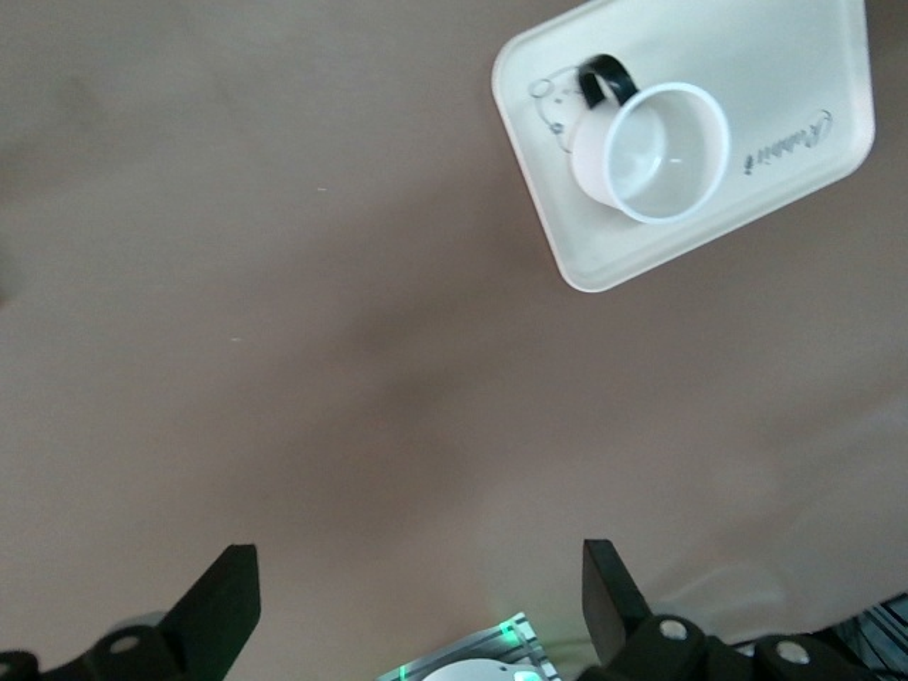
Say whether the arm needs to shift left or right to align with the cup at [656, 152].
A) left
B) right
B
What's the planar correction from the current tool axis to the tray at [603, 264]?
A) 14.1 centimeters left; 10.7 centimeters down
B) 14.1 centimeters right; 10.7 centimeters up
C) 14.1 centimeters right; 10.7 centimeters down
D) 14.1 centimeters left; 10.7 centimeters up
B
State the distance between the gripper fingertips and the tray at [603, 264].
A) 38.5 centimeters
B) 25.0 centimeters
A
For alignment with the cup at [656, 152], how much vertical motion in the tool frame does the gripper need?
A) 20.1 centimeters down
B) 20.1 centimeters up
B
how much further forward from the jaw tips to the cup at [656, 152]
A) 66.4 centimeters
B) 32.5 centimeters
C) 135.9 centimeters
B
